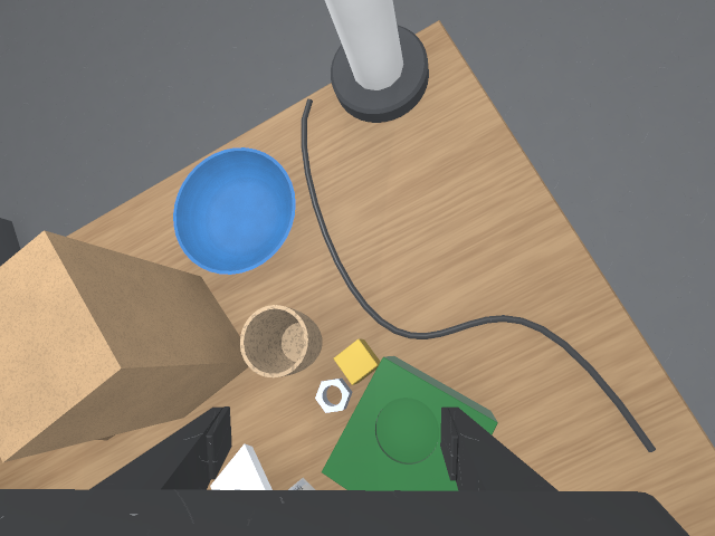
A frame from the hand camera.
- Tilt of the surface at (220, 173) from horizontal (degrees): 43
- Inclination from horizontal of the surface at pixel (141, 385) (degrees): 90
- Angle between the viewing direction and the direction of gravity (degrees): 15
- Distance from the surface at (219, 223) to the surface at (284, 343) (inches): 5.2
